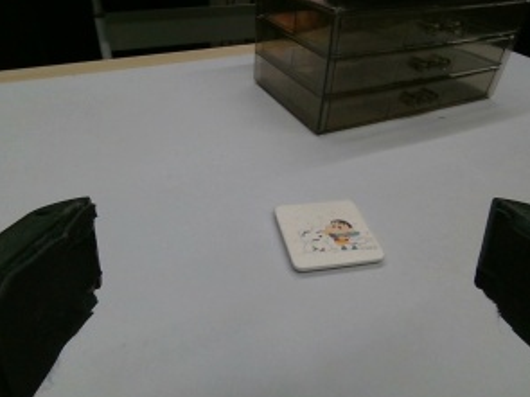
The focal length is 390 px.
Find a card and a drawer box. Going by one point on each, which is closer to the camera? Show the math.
Card: pixel (327, 236), depth ≈ 24.4 cm
Drawer box: pixel (390, 54), depth ≈ 33.6 cm
Compare the depths: 24.4 < 33.6
Closer: card
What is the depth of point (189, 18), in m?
1.62
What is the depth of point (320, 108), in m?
0.34
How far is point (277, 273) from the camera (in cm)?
22.6
